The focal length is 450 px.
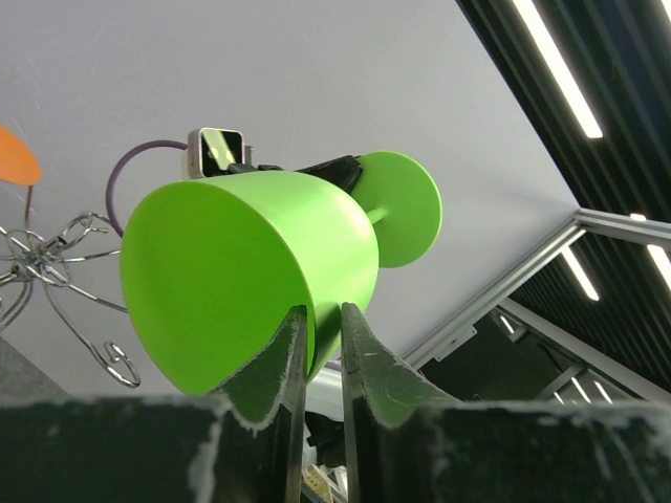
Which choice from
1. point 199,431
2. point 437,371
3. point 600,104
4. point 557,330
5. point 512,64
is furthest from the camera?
point 557,330

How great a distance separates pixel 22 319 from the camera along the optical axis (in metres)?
0.739

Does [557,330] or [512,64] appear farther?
[557,330]

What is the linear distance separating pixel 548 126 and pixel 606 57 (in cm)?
73.1

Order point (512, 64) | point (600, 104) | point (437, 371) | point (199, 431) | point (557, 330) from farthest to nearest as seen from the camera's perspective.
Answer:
point (557, 330) > point (512, 64) > point (600, 104) > point (437, 371) > point (199, 431)

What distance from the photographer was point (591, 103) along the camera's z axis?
7.716 ft

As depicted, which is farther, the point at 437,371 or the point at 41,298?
the point at 437,371

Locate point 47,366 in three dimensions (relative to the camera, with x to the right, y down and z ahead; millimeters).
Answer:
(-482, 192, 751)

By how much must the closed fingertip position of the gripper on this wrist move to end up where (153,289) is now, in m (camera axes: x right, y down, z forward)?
(-0.064, -0.005, 0.015)

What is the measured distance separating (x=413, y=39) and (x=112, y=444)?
0.831m

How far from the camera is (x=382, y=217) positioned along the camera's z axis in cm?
27.5

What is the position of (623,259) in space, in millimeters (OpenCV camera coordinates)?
(2087, 57, 3267)

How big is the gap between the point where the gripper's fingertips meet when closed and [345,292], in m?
0.008

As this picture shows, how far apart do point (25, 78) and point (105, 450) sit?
33.10 inches

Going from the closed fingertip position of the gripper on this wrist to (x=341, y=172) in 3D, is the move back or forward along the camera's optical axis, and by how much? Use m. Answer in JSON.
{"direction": "forward", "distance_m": 0.134}

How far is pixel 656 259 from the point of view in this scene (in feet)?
9.272

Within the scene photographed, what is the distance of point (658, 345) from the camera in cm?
365.2

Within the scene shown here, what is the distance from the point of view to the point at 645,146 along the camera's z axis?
223.5cm

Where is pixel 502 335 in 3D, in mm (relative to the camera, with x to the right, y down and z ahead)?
(382, 193, 1033)

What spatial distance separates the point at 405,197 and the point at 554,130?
292.5cm

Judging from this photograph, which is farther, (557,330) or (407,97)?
(557,330)

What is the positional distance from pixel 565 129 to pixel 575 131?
7.2 cm

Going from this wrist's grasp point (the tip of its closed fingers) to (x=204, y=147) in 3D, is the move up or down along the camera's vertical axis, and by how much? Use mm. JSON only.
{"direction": "up", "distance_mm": 105}

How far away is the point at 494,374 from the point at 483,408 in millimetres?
1065

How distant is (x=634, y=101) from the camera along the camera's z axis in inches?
82.37

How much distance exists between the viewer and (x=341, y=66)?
2.472 feet

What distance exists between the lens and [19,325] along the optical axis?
0.736 m
